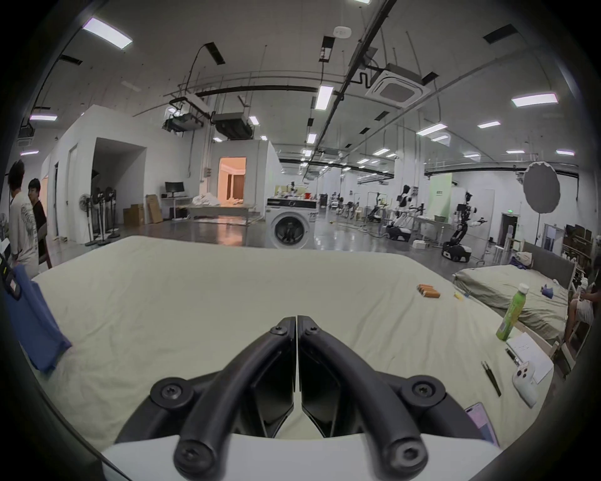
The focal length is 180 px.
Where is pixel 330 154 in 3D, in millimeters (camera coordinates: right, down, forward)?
(1423, -4091, 7750)

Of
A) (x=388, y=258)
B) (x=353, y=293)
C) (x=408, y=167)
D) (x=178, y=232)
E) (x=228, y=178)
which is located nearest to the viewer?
(x=353, y=293)

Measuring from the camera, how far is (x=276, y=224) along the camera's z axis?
204.6 cm

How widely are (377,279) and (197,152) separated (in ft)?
23.400

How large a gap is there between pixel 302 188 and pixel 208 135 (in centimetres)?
444.5

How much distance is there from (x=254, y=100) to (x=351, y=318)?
28.688 feet

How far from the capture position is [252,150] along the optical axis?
6197mm

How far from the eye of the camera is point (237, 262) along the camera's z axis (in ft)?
2.495

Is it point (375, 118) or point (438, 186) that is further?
point (375, 118)

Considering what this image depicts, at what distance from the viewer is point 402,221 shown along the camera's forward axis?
14.823ft

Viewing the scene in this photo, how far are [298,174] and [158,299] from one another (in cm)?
813.4

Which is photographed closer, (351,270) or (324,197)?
(351,270)

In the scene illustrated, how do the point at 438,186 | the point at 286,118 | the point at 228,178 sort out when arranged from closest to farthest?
1. the point at 438,186
2. the point at 228,178
3. the point at 286,118

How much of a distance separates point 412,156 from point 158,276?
7944 mm

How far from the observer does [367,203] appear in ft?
25.115

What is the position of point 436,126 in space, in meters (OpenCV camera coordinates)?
(3.690, -3.133, 3.228)

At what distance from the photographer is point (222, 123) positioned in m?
4.655

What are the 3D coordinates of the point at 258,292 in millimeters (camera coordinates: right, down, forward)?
(-133, 162, 534)

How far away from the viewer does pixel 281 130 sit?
8.037 m

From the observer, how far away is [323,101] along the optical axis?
353.0 centimetres

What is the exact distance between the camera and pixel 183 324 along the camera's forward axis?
339 mm

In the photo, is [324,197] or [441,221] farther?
[324,197]

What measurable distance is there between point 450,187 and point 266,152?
632.7 centimetres
